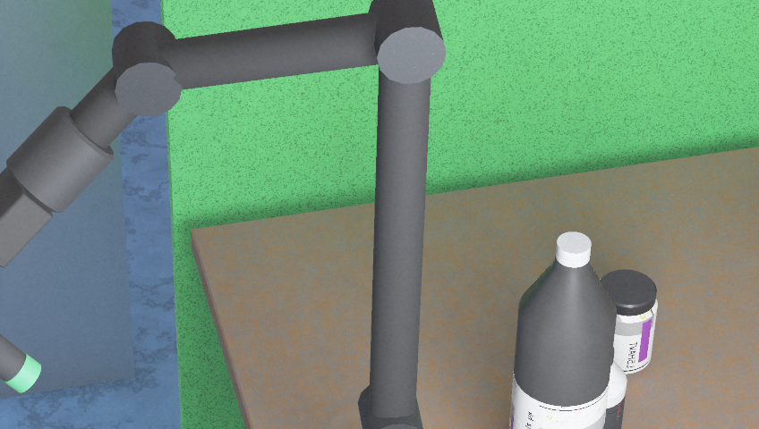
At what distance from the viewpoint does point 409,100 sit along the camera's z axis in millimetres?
1801

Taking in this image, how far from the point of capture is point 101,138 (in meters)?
1.85

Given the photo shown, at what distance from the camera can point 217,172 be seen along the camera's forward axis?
99.69 inches

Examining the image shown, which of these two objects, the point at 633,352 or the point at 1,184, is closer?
the point at 1,184

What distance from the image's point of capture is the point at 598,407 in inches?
82.43

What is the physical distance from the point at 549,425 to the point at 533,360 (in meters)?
0.07

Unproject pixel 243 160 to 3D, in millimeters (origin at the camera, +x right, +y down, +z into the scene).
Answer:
(-149, -60, 2530)

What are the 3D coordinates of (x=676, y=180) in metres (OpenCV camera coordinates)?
(0.334, -0.039, 2.586)

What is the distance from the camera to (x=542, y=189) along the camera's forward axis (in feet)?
8.42

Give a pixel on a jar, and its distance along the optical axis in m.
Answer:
(632, 317), 2.284 m

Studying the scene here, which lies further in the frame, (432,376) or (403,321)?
(432,376)

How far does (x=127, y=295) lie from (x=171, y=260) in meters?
0.35

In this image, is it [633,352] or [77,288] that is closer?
[633,352]

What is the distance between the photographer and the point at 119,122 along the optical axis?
1.85 metres

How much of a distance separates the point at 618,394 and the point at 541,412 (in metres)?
0.13

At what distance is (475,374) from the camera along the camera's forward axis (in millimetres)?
2332

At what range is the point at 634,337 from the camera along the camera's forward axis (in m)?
2.30

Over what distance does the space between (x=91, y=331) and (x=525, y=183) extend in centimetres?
121.1
